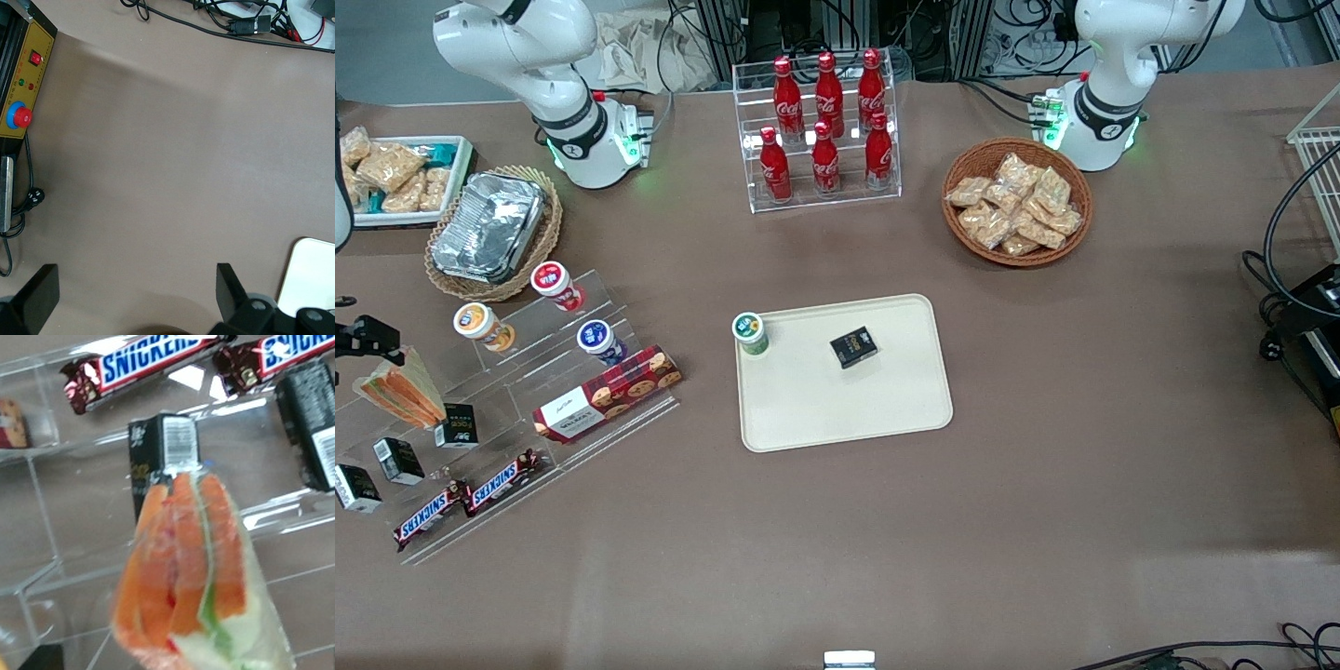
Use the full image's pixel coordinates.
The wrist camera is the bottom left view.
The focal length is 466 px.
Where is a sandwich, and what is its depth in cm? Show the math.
Pixel: (198, 604)
Endpoints: (123, 646), (268, 591)
Size in pixels = √((268 - 123)² + (646 - 591)²) = 155 px
True size ≈ 5.5 cm
Depth = focal length · true size / size in pixels = 466 · 5.5 / 155 = 16.5 cm
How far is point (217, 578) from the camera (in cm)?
16.3
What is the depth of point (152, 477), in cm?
26.3
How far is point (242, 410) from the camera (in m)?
0.399
